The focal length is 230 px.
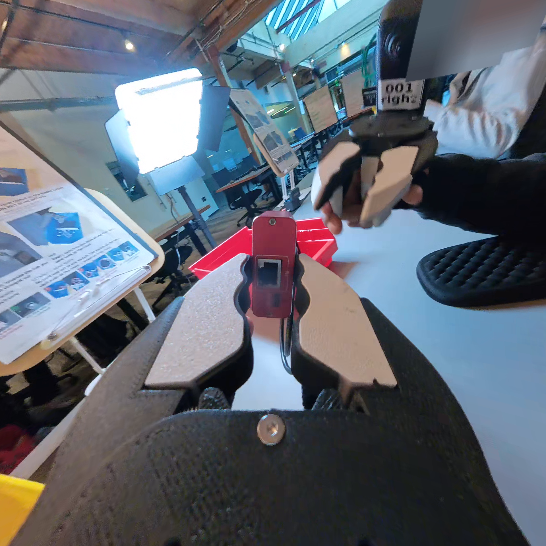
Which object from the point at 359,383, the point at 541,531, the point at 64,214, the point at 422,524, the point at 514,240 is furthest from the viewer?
the point at 64,214

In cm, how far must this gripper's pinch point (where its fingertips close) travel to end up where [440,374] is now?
23.6

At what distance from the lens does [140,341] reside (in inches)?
2.92

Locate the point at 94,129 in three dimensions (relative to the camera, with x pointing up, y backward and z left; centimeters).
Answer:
(272.4, -434.1, 337.6)

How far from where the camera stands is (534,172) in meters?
0.279

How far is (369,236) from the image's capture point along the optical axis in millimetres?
548

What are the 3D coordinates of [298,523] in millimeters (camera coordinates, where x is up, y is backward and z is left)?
(-42, -38, -4)

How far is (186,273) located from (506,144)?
122.72 inches

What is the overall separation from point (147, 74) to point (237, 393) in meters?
6.456

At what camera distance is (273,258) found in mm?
123

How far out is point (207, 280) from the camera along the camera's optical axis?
0.103 m

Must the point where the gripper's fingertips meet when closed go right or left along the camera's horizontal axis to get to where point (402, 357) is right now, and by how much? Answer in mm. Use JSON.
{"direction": "right", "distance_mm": 40}

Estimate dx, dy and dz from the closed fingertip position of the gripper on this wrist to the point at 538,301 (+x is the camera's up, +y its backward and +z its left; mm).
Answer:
(-42, -119, -306)

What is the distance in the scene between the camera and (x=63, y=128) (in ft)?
12.911

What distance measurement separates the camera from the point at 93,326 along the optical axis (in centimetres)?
175.8

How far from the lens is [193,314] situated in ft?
0.279

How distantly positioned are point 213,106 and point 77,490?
0.792 m

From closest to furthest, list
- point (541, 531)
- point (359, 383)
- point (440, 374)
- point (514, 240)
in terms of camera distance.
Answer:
point (359, 383) < point (541, 531) < point (440, 374) < point (514, 240)

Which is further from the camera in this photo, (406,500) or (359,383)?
(359,383)

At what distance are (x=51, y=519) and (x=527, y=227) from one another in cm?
47.3

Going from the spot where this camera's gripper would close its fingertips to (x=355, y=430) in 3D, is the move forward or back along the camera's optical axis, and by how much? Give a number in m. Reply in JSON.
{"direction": "back", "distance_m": 0.095}

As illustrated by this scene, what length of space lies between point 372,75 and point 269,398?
9.000 ft

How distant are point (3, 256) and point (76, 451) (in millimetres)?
509

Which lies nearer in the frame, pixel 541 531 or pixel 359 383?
pixel 359 383

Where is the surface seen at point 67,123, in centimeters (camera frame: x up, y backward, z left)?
(260.6, -398.7, 357.1)

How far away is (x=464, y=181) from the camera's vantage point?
0.291 m

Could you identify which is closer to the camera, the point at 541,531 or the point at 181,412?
the point at 181,412
